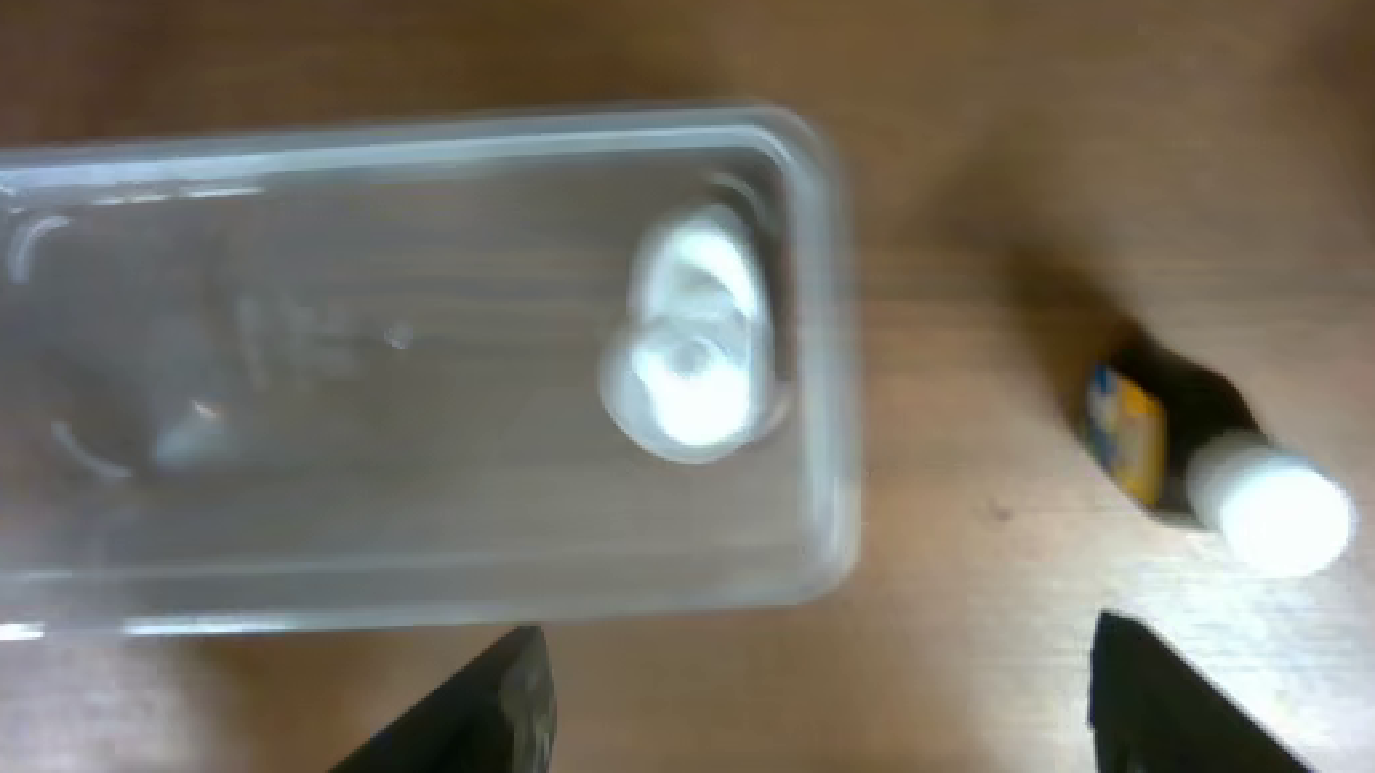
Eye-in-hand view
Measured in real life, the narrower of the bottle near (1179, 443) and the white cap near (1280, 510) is the white cap.
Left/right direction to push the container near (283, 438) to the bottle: right.
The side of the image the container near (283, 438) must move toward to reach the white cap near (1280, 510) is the right.
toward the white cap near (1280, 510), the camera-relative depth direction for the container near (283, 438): closer
